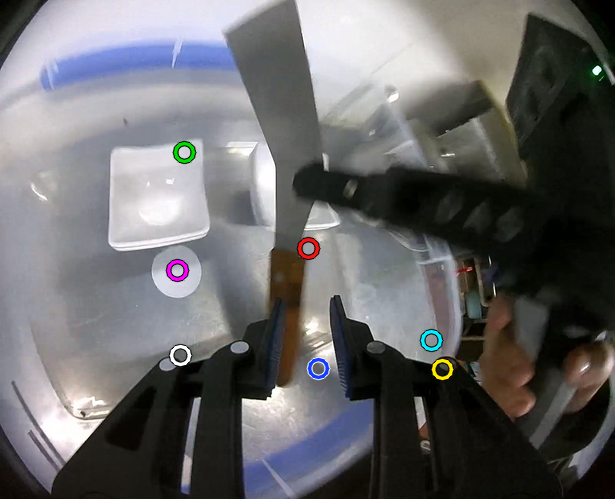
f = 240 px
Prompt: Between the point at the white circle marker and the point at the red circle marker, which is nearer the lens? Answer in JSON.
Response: {"result": "point at the white circle marker"}

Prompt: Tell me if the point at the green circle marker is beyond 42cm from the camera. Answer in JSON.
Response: {"result": false}

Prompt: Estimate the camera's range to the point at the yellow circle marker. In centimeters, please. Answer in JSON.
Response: {"result_cm": 6}

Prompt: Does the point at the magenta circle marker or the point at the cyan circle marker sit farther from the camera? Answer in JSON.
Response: {"result": "point at the cyan circle marker"}

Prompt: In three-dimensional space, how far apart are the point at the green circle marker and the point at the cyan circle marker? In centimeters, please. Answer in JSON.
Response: {"result_cm": 50}

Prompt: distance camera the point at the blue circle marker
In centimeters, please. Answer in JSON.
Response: {"result_cm": 26}

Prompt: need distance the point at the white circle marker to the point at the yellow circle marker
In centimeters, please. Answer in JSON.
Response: {"result_cm": 22}

